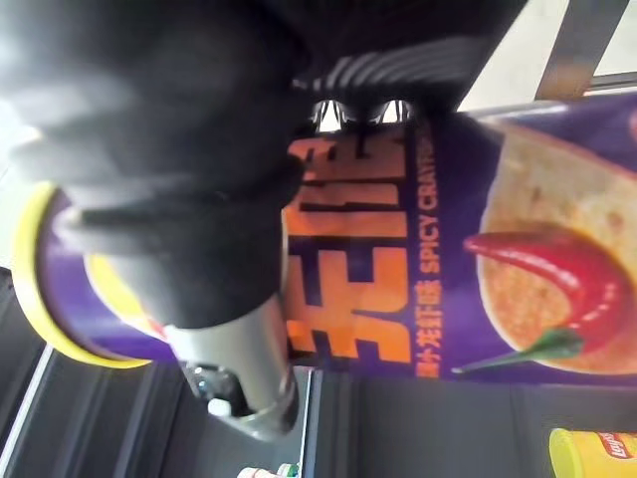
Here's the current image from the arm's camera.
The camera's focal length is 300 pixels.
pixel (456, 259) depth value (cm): 7.2
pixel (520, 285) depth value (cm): 6.9
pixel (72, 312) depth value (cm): 9.5
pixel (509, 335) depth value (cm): 7.2
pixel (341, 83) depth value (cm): 7.2
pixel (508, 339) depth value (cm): 7.3
